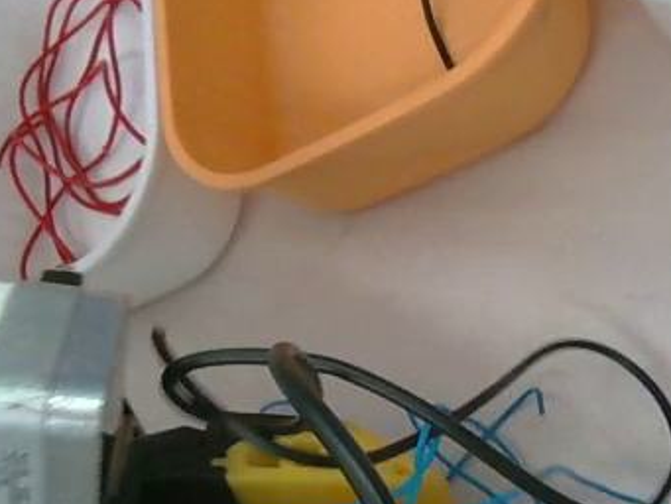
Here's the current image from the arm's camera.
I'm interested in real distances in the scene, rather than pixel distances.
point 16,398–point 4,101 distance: 360 mm
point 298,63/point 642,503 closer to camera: point 642,503
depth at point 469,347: 275 mm
